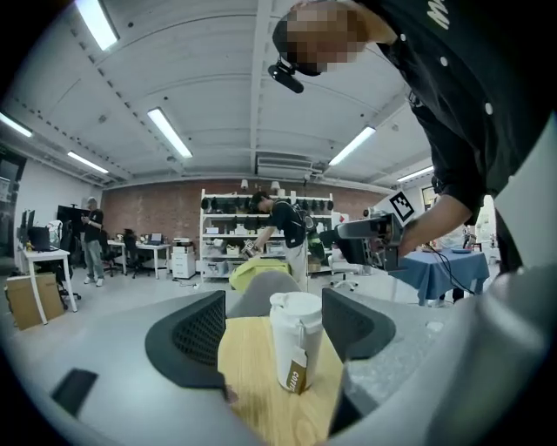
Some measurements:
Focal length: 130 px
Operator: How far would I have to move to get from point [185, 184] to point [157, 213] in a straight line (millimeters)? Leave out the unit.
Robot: 1098
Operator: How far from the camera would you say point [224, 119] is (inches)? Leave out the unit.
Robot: 63.7
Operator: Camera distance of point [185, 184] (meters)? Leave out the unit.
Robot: 2.974
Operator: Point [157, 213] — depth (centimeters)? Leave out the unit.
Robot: 271.6
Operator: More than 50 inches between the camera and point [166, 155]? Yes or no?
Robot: yes
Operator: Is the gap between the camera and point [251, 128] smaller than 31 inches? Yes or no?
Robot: no
